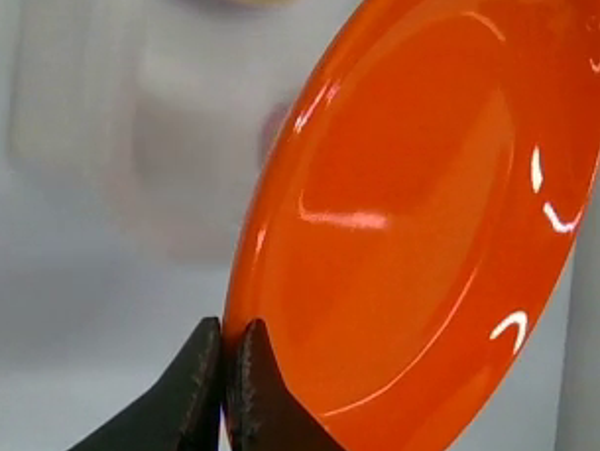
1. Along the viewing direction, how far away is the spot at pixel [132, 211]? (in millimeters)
271 millimeters.
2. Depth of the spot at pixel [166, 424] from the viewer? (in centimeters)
9.0 centimeters.
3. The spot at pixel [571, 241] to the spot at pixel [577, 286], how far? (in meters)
0.703 meters.
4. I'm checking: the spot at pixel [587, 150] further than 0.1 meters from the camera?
Yes.
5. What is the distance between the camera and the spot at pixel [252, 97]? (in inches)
19.1 inches.
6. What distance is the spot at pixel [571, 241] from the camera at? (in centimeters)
24.7 centimeters.
